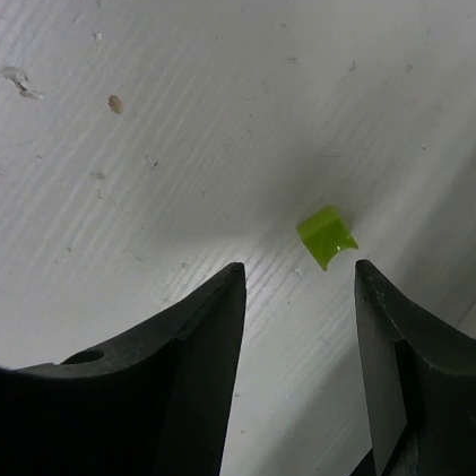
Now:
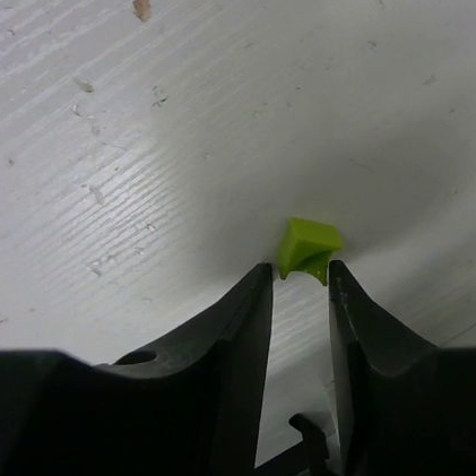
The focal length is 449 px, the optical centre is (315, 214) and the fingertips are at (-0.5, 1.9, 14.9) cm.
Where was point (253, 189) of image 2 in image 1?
[250, 206]
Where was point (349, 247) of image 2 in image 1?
[351, 223]
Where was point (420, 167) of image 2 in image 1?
[381, 138]
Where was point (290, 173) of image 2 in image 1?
[274, 183]
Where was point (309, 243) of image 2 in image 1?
[319, 231]
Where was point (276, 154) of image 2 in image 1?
[256, 172]
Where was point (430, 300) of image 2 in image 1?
[451, 249]
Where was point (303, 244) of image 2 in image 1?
[316, 235]
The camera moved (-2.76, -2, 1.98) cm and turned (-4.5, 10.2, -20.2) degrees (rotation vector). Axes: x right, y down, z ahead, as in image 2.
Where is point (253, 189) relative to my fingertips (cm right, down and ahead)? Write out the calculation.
Match in image 1: (250, 206)
Lens distortion: small
With the camera's turn undone = (250, 206) rotated by (4.5, -10.2, 20.2) degrees = (180, 133)
Shift in x = 180 - 253 = -73 px
Pixels from centre = 180 - 315 = -135 px
Depth = (focal length * move right - pixels from centre * move ahead) / shift = (449 * (-2.76) - (-135) * 1.98) / (-73) = (-1239.24 - (-267.3)) / (-73) = -971.94 / (-73) = 13.3 cm
Right of the camera = (x - centre x) * depth / focal length = (253 - 315) * 13.3 / 449 = -1.8 cm
Down from the camera = (y - centre y) * depth / focal length = (189 - 214) * 13.3 / 449 = -0.7 cm
From the fingertips = (right, down, depth) - fingertips = (-1.8, -0.7, 13.3) - (-0.5, 1.9, 14.9) = (-1.3, -2.6, -1.6) cm
Would closing now pinch that exact spot? no
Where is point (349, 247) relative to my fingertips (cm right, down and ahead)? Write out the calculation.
Match in image 1: (351, 223)
Lens distortion: small
With the camera's turn undone = (351, 223) rotated by (4.5, -10.2, 20.2) degrees = (273, 186)
Shift in x = 273 - 349 = -76 px
Pixels from centre = 273 - 315 = -42 px
Depth = (focal length * move right - pixels from centre * move ahead) / shift = (449 * (-2.76) - (-42) * 1.98) / (-76) = (-1239.24 - (-83.16)) / (-76) = -1156.08 / (-76) = 15.2 cm
Right of the camera = (x - centre x) * depth / focal length = (349 - 315) * 15.2 / 449 = 1.2 cm
Down from the camera = (y - centre y) * depth / focal length = (247 - 214) * 15.2 / 449 = 1.1 cm
From the fingertips = (right, down, depth) - fingertips = (1.2, 1.1, 15.2) - (-0.5, 1.9, 14.9) = (1.7, -0.8, 0.3) cm
Would closing now pinch that exact spot? maybe
